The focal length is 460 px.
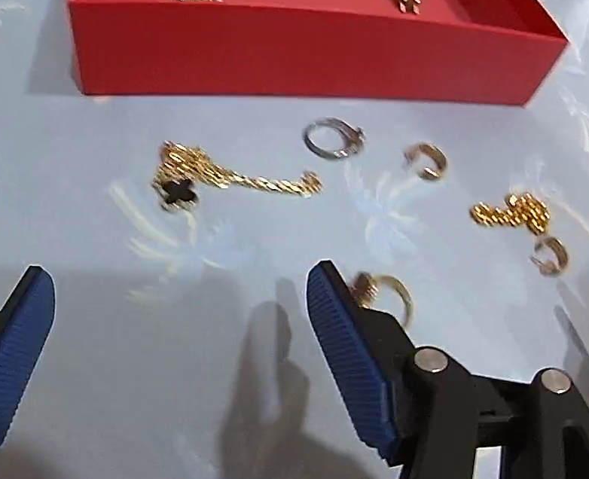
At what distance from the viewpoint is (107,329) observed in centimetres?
12.6

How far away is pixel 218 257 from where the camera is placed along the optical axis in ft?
0.48

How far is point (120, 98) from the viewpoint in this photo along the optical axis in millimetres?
173

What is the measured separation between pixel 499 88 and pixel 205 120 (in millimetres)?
153

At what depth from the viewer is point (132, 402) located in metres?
0.12

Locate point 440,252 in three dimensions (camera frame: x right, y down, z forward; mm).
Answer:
(56, 7, 170)

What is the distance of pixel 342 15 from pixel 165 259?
109 mm

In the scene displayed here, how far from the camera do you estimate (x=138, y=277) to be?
0.14 m

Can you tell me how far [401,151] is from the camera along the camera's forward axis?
19.3 centimetres

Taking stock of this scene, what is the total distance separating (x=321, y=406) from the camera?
13.0 cm

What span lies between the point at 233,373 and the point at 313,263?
46 mm

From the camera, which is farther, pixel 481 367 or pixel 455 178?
pixel 455 178

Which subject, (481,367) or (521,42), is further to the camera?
(521,42)

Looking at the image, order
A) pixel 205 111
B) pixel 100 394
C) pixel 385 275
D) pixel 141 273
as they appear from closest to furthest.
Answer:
1. pixel 100 394
2. pixel 141 273
3. pixel 385 275
4. pixel 205 111

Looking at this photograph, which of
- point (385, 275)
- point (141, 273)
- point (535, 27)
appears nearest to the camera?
point (141, 273)

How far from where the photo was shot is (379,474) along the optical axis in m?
0.12

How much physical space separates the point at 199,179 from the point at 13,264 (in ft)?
0.23

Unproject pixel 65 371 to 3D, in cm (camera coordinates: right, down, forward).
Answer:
(-6.1, 4.0, 11.6)

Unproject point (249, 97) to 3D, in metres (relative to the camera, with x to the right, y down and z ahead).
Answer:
(-0.018, -0.060, 0.189)

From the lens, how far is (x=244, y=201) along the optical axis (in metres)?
0.16

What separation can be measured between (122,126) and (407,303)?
0.408ft

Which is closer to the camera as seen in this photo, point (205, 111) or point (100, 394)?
point (100, 394)

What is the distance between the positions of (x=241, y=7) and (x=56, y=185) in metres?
0.09
